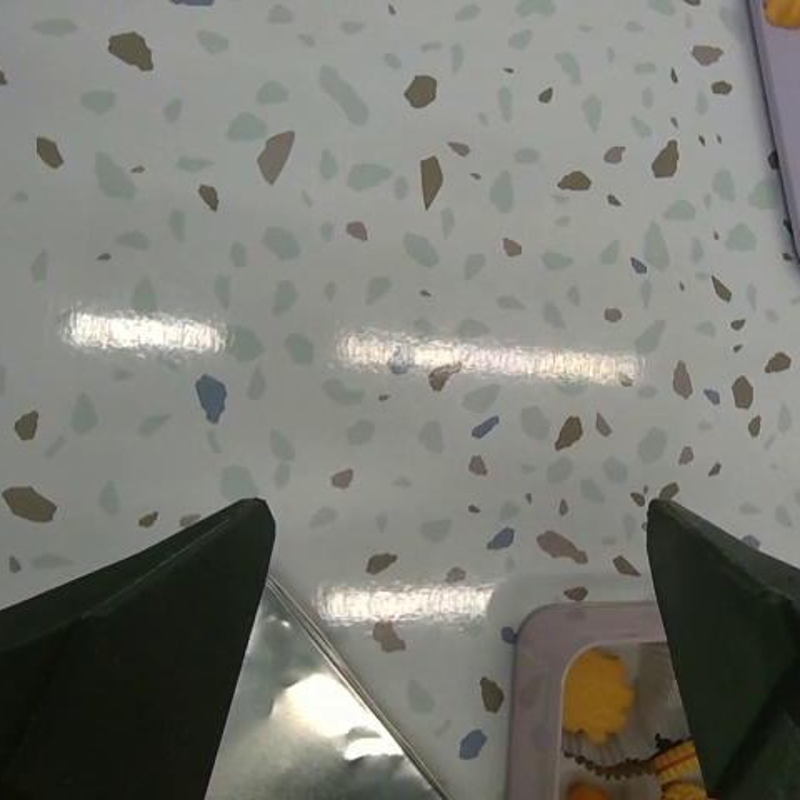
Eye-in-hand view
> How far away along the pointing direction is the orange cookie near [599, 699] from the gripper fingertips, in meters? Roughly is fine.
Roughly 0.02 m.
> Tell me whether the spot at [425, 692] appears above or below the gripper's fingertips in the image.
The spot at [425, 692] appears below the gripper's fingertips in the image.
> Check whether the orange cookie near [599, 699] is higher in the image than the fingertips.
No.
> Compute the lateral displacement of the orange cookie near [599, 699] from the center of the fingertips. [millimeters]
From here, 61 mm to the right.
